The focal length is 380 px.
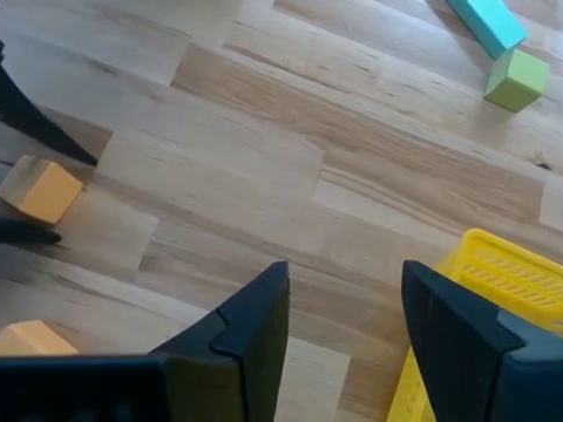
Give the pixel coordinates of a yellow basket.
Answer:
(519, 306)

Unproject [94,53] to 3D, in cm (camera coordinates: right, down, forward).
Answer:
(-12.9, -10.9, 27.5)

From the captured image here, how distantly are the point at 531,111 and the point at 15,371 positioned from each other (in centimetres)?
36.0

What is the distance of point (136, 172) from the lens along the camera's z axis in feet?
0.849

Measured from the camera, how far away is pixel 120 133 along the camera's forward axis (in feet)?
0.865

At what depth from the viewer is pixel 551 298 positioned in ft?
0.766

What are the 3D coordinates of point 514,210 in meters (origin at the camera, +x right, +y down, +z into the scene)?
(0.177, 0.000, 0.275)

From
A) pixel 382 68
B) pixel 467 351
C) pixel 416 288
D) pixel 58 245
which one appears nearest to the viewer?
pixel 467 351

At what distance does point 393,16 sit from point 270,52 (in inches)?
4.36

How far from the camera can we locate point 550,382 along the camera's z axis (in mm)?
45

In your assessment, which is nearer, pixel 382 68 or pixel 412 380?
pixel 412 380

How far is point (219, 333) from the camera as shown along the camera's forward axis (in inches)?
2.65

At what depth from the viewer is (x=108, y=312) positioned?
0.782 ft

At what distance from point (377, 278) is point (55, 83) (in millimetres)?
253

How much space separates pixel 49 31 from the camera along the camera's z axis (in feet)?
0.905

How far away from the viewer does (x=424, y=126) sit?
286 millimetres

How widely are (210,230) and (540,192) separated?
25.0cm

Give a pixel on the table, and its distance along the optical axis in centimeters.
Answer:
[341,340], 24.7 centimeters

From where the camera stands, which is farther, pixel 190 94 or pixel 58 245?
pixel 190 94
